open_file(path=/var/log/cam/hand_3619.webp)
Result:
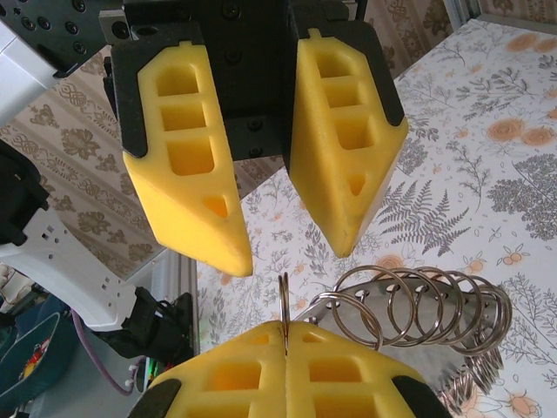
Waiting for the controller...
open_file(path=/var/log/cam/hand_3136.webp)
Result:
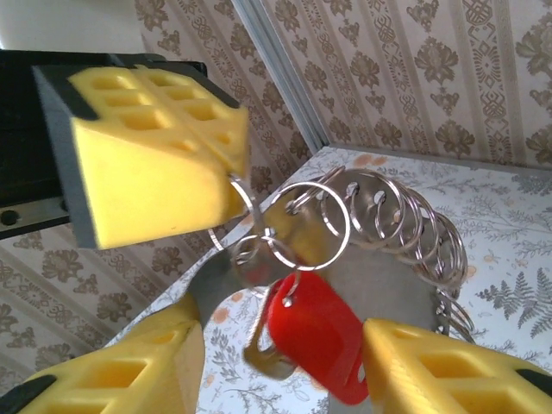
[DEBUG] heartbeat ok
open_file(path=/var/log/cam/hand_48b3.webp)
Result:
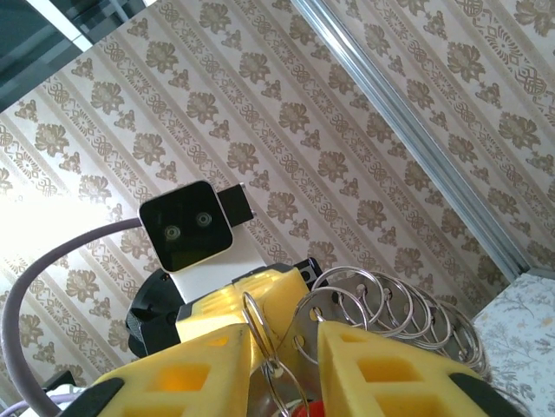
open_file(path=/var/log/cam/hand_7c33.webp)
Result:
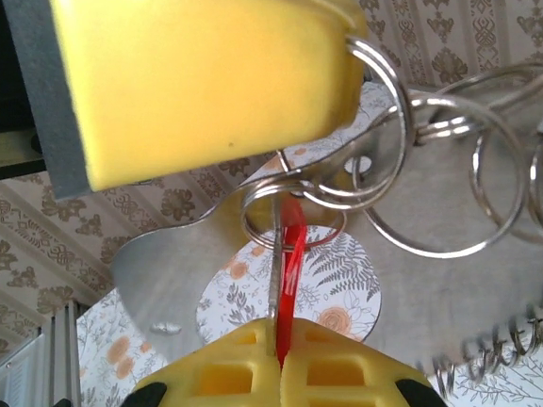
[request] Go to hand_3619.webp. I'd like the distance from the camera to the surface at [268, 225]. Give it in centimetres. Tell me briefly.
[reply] About 63.0 centimetres from the camera.
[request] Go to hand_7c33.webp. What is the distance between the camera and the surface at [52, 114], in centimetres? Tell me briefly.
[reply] Its depth is about 6.0 centimetres.
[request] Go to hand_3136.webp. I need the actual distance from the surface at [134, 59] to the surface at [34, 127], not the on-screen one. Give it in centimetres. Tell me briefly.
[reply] Best guess: 4.2 centimetres.
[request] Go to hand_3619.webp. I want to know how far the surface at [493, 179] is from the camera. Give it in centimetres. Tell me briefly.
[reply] Roughly 40.9 centimetres.
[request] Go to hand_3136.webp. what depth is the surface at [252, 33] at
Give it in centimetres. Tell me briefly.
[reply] I'd say 71.2 centimetres.
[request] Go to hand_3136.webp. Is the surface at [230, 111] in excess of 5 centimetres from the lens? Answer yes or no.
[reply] yes
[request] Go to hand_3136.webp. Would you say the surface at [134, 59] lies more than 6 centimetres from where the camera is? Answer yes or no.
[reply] yes
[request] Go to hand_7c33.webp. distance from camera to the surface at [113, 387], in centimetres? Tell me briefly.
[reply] Depth: 49.1 centimetres.
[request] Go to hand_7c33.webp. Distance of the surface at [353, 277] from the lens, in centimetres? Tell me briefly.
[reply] Roughly 43.0 centimetres from the viewpoint.
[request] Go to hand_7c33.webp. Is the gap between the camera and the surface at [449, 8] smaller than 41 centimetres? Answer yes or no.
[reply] no
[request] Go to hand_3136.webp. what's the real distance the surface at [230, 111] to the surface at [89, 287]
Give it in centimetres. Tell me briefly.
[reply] My estimate is 69.9 centimetres.
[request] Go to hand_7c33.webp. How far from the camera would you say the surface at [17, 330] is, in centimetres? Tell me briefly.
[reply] 66.8 centimetres.
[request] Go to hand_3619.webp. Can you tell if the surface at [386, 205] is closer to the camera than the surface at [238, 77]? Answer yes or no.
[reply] no
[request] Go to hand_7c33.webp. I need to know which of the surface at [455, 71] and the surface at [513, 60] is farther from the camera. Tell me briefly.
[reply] The surface at [455, 71] is farther.
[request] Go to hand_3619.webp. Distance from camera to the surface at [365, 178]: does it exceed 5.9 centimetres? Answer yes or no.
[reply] yes
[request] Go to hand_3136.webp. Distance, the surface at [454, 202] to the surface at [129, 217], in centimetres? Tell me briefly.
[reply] It's about 49.7 centimetres.
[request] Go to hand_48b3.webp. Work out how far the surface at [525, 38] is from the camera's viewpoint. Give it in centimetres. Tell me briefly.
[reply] Roughly 42.0 centimetres from the viewpoint.
